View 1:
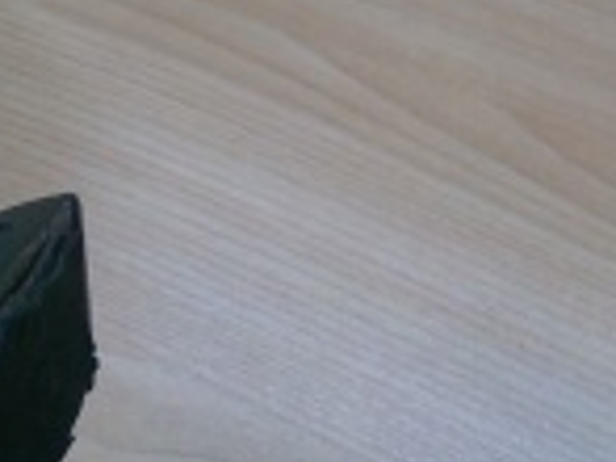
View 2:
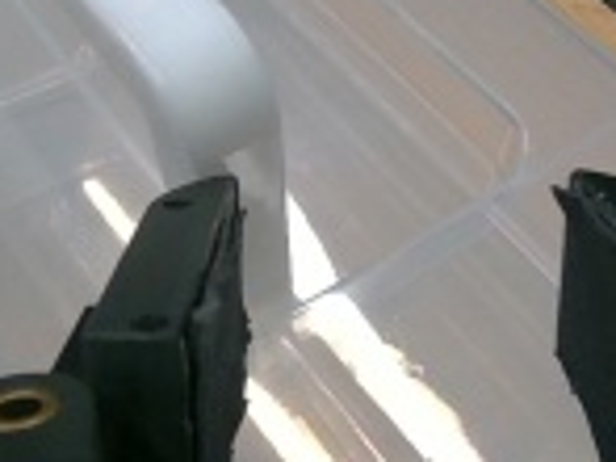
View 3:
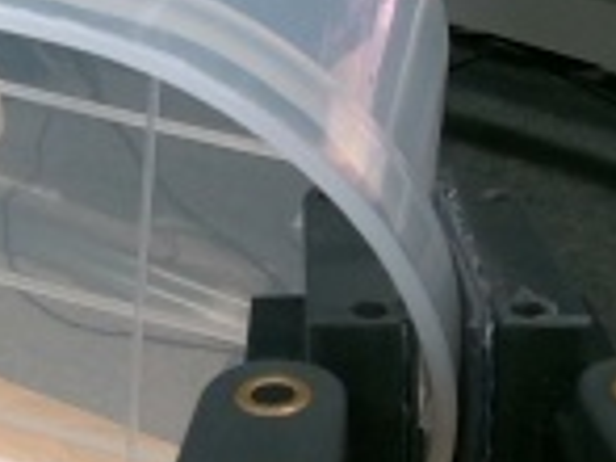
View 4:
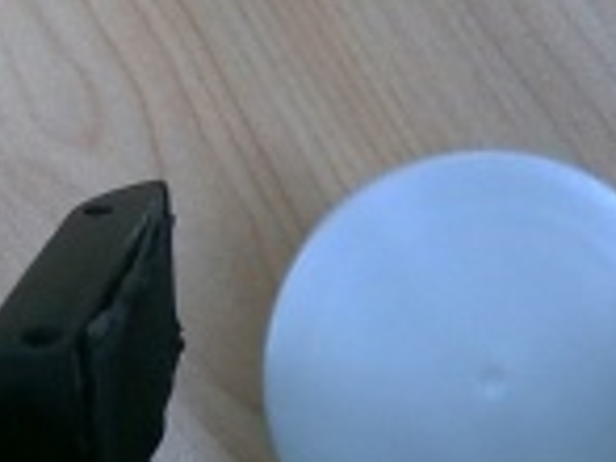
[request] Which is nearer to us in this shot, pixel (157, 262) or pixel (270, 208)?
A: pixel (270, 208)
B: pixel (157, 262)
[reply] B
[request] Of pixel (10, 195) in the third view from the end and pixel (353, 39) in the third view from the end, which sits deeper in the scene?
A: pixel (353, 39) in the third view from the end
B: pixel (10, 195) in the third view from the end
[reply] A
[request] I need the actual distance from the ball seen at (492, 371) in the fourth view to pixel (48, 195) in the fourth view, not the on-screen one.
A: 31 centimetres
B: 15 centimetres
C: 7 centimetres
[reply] C
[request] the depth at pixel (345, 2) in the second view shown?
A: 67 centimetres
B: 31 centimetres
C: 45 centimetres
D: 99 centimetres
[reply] C
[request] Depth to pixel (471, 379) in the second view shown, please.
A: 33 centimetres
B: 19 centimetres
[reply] A
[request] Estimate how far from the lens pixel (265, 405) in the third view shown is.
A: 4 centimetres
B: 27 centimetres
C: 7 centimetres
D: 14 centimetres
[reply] C
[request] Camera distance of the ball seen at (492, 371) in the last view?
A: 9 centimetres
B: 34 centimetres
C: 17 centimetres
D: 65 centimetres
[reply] A
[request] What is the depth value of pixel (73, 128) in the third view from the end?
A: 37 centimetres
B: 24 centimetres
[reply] A
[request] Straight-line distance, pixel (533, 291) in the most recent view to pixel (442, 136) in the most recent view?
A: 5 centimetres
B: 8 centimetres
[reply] A
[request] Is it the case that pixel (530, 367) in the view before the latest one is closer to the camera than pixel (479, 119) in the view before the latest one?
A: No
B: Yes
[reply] B
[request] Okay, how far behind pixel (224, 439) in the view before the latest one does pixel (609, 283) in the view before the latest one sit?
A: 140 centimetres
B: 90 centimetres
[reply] A
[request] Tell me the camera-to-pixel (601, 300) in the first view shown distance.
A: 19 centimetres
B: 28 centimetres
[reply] A
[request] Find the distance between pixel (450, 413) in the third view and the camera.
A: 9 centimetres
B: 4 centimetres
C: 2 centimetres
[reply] A
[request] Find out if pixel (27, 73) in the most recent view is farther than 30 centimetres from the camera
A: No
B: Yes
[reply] A
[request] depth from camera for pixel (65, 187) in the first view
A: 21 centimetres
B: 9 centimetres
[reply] A
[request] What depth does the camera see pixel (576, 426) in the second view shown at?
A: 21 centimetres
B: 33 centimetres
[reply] B
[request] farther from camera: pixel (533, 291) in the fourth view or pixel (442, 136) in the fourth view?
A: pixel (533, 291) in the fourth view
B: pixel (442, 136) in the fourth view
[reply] B
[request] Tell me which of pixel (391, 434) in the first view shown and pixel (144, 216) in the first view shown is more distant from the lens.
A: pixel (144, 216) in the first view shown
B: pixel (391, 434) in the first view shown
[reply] A
